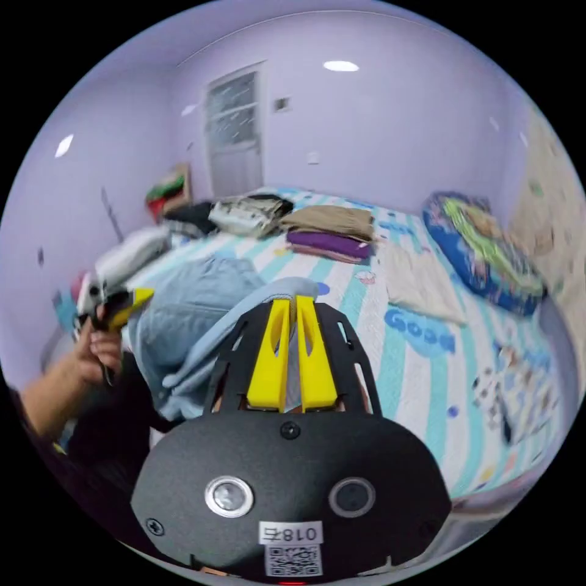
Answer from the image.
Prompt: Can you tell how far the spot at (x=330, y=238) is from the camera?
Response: 60.7 cm.

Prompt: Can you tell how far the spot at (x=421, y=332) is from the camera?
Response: 39.3 cm.

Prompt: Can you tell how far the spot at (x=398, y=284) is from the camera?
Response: 49.0 cm.

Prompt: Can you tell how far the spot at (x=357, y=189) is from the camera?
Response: 122.5 cm.

